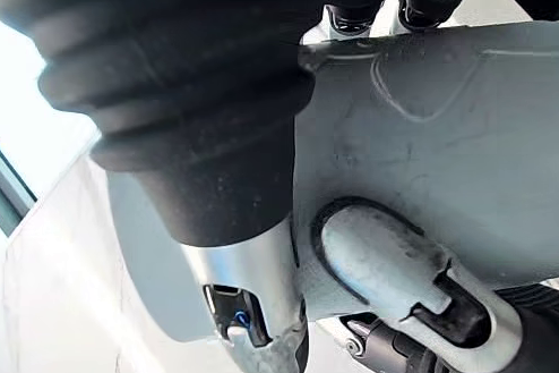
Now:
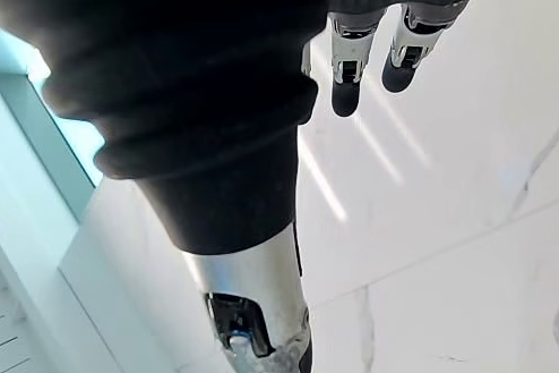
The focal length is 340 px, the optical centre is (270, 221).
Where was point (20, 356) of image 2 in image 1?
out of view
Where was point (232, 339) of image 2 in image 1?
[230, 329]
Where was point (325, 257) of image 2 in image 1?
hidden
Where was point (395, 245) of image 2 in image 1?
hidden
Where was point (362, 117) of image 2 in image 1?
hidden
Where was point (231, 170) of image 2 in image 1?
on the gripper
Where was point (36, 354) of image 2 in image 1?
out of view
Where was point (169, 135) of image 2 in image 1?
on the gripper
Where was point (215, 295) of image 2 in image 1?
on the gripper
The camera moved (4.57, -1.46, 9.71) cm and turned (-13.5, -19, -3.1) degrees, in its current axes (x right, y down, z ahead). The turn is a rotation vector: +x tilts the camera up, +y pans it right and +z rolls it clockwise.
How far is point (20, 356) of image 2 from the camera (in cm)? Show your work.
Same point in image 1: out of view, so can't triangulate
Depth ≈ 156.2 cm
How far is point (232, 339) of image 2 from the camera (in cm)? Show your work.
Same point in image 1: (230, 329)
Lens distortion: small
Corrected for the turn = (230, 329) rotated by (13.5, 19, 3.1) degrees = (340, 247)
Parallax in x = 340 − 232 = 108 px
Pixels from centre = 340 − 270 = 70 px
Depth = (focal length × move right − pixels from centre × move ahead) / parallax = (340 × 4.57 − 70 × 9.71) / 108 = (1553.8 − 679.7) / 108 = 874.1 / 108 = 8.1 cm
